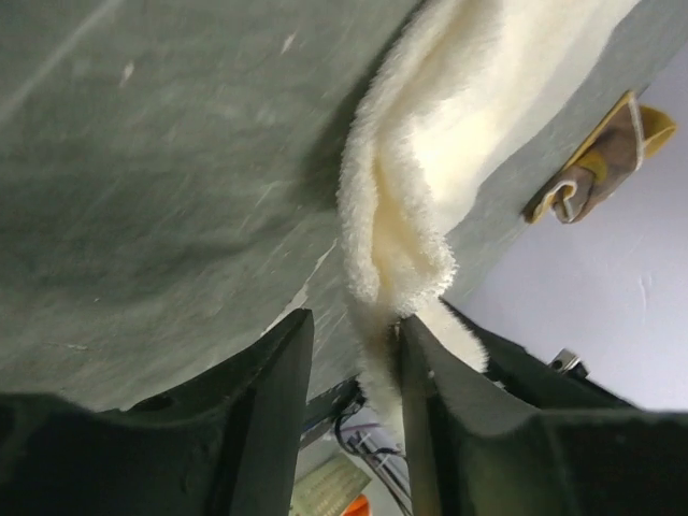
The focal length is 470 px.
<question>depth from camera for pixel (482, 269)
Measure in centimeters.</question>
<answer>Its depth is about 64.5 cm.</answer>
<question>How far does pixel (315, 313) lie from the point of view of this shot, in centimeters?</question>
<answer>Looks like 25.4 cm.</answer>
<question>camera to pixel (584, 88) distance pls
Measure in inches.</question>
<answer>14.0 in, roughly.</answer>
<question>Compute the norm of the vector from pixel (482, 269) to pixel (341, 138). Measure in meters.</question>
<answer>roughly 0.532 m</answer>
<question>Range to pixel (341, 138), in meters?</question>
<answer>Its depth is about 0.153 m.</answer>
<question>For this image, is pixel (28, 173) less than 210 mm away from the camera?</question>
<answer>Yes.</answer>
